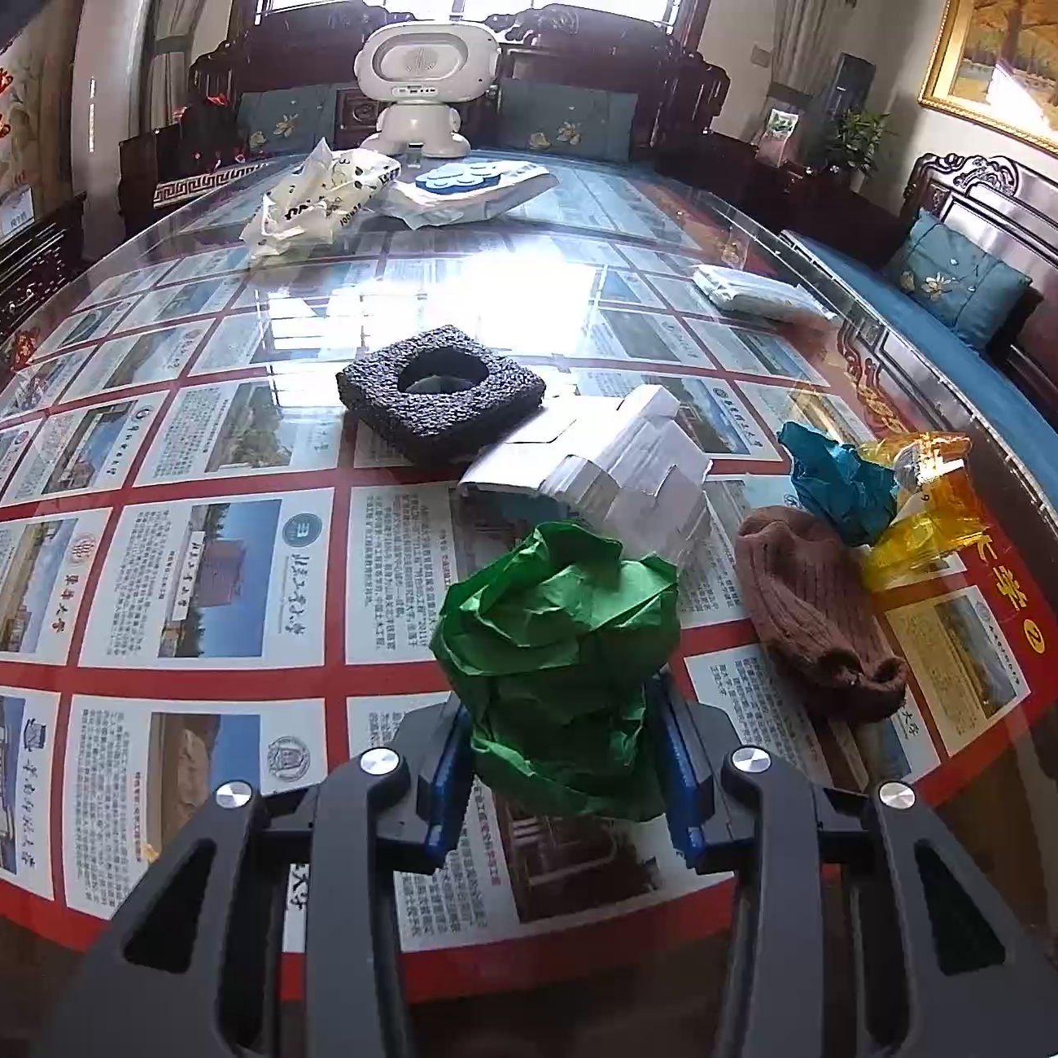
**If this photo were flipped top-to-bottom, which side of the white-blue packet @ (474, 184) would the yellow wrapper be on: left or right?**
right

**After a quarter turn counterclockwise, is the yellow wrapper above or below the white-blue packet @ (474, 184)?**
above

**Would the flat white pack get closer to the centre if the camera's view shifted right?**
yes

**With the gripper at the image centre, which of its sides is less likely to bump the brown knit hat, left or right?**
left

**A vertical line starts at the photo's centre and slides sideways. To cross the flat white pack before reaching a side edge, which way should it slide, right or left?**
right

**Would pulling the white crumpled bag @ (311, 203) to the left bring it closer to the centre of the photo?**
no

